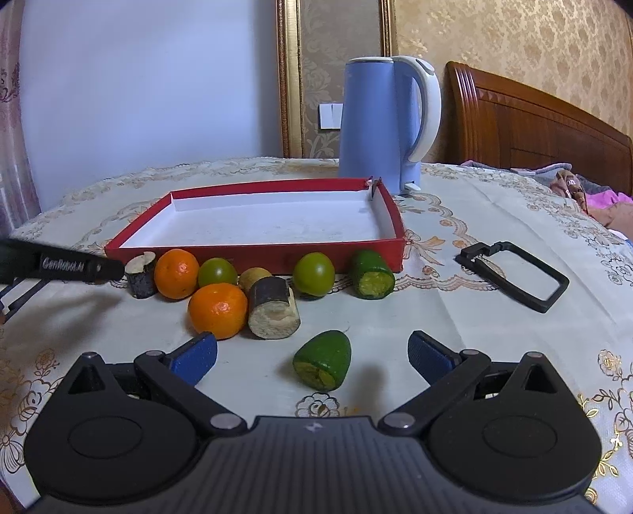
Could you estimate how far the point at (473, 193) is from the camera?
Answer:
I'd estimate 48.1 centimetres.
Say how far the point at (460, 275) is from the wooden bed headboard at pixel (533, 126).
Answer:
approx 121.6 centimetres
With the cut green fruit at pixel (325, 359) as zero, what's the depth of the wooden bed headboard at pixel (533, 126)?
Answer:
by 76.4 centimetres
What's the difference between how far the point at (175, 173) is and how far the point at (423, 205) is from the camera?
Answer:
Close to 25.0 centimetres.
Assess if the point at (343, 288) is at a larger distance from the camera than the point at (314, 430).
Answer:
Yes
